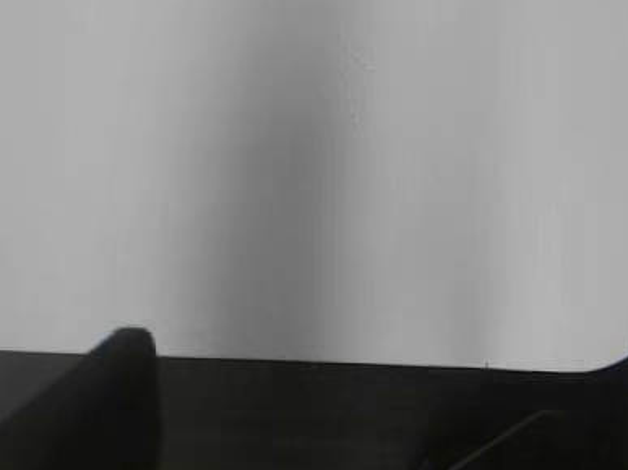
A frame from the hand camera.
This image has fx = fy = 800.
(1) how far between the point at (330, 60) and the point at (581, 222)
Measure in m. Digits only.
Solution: 0.131
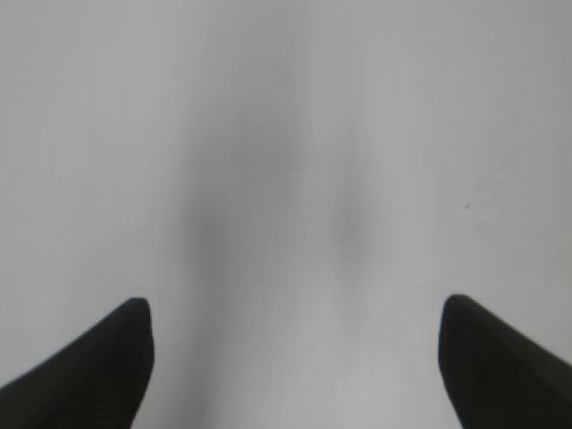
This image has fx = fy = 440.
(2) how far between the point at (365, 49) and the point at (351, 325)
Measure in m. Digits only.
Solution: 0.204
